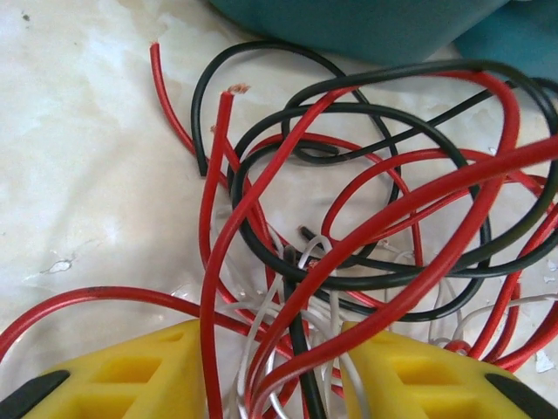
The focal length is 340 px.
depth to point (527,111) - 0.236 metres
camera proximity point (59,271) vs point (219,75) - point (59,271)
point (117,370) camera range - 0.070 metres
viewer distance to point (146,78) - 0.124 metres
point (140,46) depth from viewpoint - 0.127 metres
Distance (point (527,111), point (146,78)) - 0.251 metres
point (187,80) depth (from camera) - 0.131 metres
